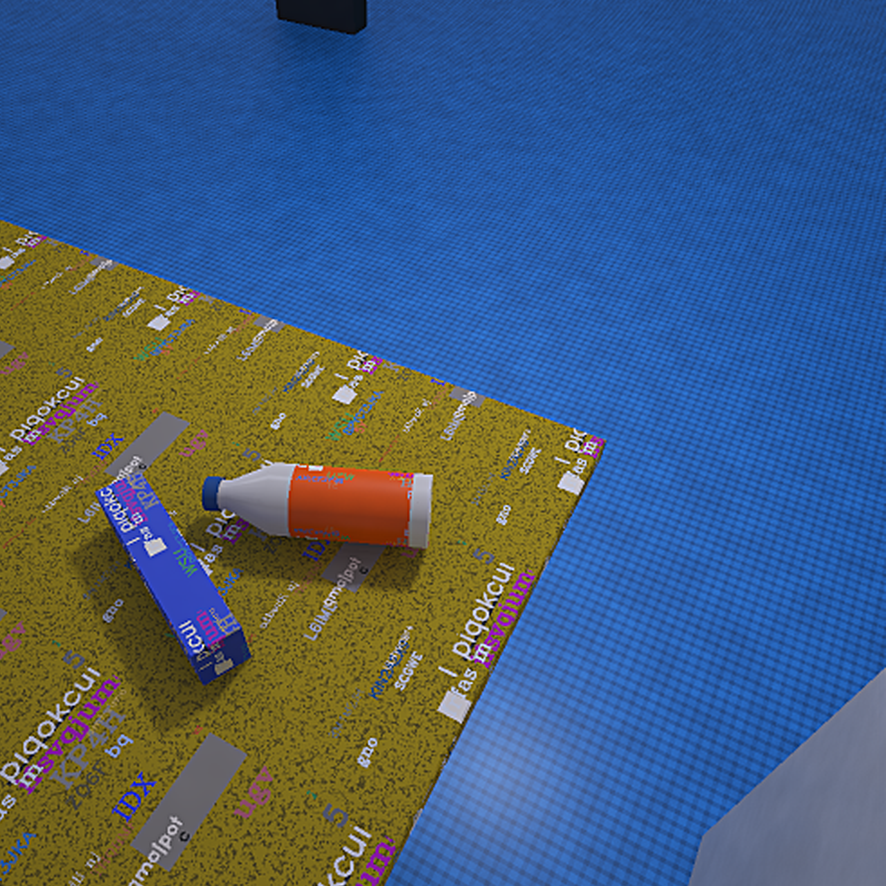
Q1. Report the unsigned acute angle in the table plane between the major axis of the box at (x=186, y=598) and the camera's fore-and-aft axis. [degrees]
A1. ~40 degrees

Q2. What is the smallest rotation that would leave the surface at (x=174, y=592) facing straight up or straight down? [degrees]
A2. ~0 degrees

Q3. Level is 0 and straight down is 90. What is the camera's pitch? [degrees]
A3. ~48 degrees

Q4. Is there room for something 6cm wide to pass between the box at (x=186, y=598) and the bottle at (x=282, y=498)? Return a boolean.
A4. false

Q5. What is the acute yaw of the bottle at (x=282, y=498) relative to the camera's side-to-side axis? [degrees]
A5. ~4 degrees

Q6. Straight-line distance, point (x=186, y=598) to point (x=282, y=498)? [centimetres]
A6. ~11cm

